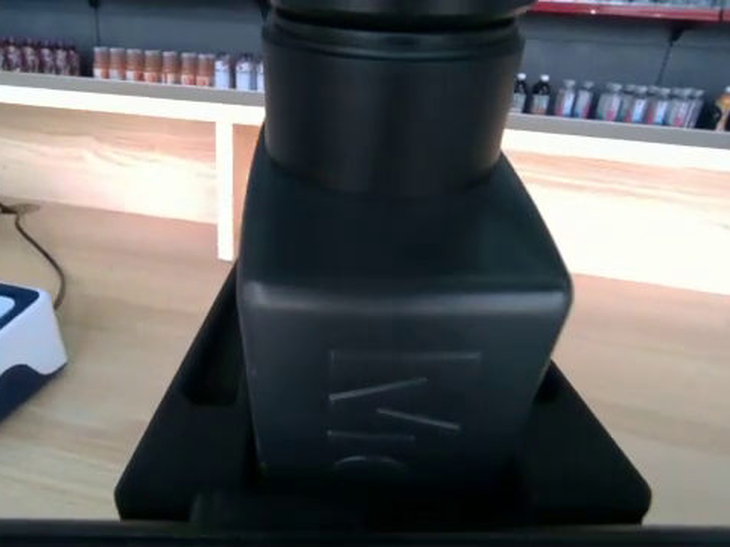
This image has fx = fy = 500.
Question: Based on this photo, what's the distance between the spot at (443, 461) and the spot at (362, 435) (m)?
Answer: 0.013 meters

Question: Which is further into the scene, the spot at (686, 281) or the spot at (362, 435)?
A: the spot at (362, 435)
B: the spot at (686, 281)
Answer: B

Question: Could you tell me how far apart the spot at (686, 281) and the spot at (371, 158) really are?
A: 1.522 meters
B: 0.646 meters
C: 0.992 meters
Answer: B

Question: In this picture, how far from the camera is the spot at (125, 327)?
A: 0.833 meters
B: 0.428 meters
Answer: B

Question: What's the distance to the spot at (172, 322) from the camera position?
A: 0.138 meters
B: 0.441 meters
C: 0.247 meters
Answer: B

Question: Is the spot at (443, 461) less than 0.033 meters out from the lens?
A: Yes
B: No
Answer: B

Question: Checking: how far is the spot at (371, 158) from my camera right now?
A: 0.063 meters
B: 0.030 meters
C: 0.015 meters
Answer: A

